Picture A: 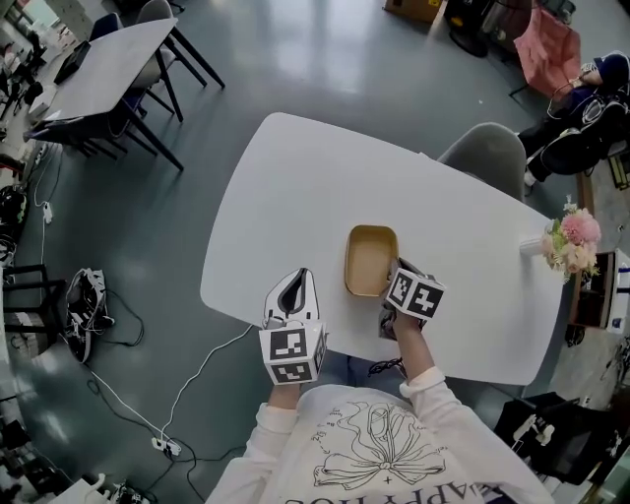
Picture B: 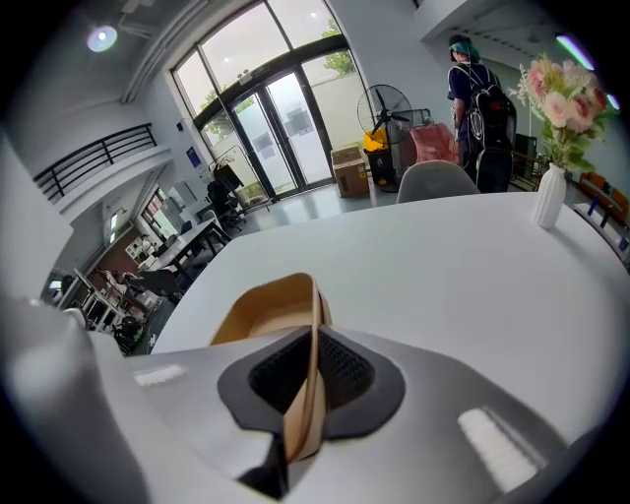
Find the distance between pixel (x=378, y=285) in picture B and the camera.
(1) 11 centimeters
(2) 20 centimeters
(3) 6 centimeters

2

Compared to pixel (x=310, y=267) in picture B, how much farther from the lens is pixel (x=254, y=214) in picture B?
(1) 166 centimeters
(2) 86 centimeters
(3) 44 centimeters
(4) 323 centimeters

4

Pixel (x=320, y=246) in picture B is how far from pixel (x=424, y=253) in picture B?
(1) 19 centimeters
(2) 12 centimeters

1

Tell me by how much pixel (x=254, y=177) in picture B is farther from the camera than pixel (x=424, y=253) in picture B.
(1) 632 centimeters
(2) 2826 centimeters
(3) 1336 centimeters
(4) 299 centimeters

4

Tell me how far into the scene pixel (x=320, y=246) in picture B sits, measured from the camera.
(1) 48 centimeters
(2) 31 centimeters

2

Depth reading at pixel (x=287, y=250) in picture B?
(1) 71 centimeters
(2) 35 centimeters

2

